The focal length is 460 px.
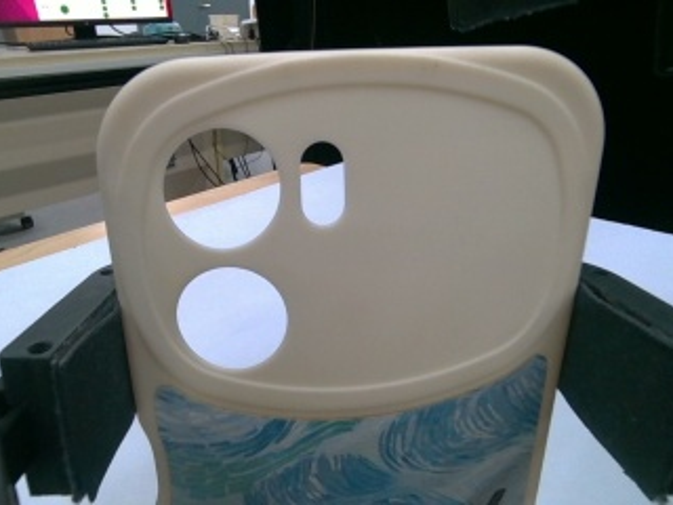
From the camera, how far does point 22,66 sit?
115.5cm

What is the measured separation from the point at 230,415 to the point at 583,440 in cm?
22.2

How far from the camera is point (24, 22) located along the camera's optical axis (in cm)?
143.6

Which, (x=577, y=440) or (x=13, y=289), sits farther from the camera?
(x=13, y=289)

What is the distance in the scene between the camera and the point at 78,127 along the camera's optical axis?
132.6 cm

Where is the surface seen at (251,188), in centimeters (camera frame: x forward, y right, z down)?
(61.5, -11.7, -8.7)

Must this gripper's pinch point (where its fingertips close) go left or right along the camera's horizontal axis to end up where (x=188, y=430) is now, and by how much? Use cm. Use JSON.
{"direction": "left", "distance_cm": 2.6}

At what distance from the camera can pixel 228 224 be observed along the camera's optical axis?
46.7 cm

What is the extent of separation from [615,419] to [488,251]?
34mm

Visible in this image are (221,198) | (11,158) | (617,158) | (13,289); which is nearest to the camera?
(13,289)

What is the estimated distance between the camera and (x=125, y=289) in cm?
7.2

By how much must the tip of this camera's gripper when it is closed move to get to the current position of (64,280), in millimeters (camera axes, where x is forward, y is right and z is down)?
(249, -228, 16)

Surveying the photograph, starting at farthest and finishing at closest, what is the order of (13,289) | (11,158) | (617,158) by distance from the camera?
(11,158) > (617,158) > (13,289)

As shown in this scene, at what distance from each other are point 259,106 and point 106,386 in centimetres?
5.1

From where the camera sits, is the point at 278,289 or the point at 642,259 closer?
the point at 278,289

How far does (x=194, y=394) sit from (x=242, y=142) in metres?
1.821

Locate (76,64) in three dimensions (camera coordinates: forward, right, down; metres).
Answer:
(1.242, -0.744, -0.540)

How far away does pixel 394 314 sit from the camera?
7.6 centimetres

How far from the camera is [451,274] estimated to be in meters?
0.076

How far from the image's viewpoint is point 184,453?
0.257 ft

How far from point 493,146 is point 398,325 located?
3.2cm

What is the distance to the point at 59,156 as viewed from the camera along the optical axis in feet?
4.323

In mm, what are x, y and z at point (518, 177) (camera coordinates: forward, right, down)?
(72, 28, -11)

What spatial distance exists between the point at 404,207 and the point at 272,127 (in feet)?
0.077

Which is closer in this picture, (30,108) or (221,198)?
(221,198)

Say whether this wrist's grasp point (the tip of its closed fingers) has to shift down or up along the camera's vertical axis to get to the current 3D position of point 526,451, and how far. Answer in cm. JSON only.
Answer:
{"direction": "down", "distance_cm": 3.0}

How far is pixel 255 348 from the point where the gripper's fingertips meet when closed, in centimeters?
19.5
